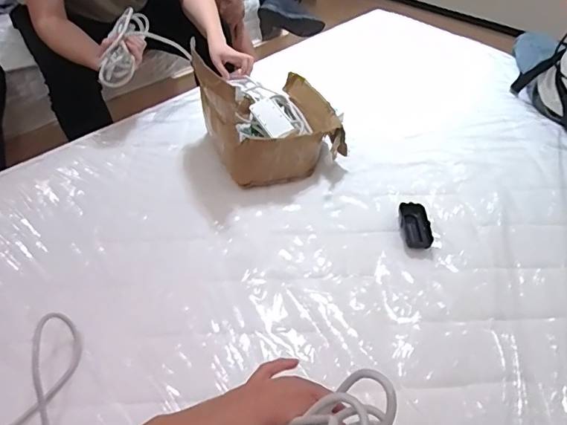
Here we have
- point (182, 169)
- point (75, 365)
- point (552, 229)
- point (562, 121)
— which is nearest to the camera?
point (75, 365)

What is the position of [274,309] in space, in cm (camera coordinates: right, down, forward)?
(-1.4, 16.1, 74.4)

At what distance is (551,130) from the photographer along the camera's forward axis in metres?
1.171

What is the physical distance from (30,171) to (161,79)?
94.7 centimetres

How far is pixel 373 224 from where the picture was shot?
0.898 meters

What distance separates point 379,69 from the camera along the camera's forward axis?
5.112 ft

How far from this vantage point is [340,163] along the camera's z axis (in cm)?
105.7

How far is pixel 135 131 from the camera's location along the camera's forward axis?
3.674 feet

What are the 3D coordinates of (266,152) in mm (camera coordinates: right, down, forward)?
(-35, -122, 912)

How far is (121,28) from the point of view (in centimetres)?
111.0

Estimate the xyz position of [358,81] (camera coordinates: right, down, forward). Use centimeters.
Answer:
(24.4, -42.9, 146.9)

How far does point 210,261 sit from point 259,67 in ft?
2.520

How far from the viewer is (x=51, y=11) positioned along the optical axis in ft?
3.967

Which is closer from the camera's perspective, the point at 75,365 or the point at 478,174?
the point at 75,365

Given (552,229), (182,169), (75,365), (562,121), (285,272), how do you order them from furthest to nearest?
(562,121)
(182,169)
(552,229)
(285,272)
(75,365)

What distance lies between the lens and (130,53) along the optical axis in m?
1.049

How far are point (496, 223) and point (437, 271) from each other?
19.8 cm

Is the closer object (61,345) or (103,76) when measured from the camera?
(61,345)

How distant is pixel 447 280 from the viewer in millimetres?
800

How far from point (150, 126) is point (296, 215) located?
0.485 metres

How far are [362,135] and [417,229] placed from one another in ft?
1.168

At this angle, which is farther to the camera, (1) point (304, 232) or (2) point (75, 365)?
(1) point (304, 232)

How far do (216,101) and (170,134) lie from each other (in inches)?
10.90
